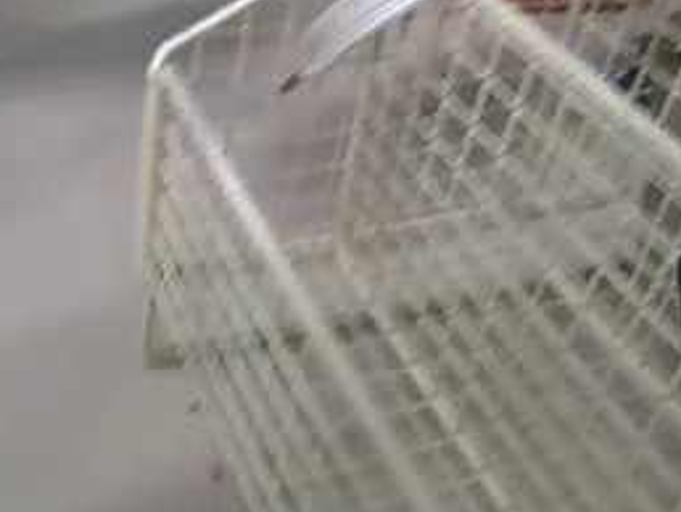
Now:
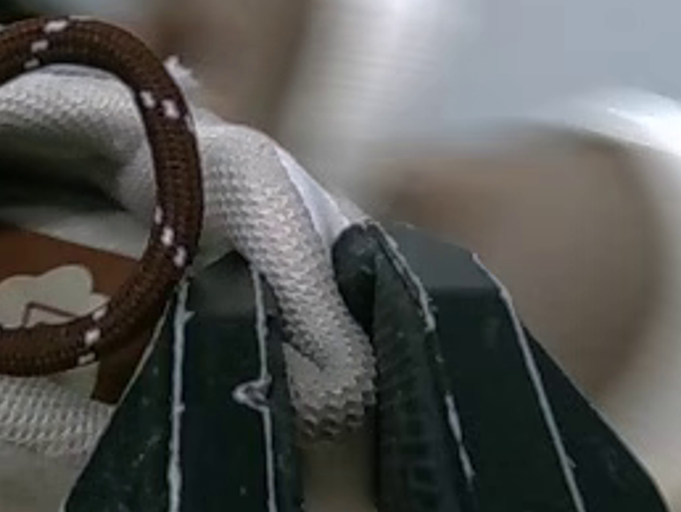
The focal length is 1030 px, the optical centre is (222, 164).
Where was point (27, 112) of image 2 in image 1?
moved
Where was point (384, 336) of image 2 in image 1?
on the gripper
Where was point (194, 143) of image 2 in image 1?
moved
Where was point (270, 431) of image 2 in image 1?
on the gripper
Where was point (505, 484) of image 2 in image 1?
on the gripper
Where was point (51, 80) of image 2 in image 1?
moved
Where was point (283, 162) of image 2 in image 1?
moved
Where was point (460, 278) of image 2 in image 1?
on the gripper
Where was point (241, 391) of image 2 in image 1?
on the gripper
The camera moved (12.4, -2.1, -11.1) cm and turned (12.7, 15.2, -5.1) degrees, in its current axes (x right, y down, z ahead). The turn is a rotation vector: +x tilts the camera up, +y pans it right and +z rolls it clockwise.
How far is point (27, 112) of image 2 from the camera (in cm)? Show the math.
Same point in image 1: it moved, so can't triangulate
Estimated depth ~ 9.5 cm
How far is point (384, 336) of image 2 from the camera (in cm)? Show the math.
Same point in image 1: it moves with the camera, so can't triangulate
Estimated depth ~ 8.6 cm
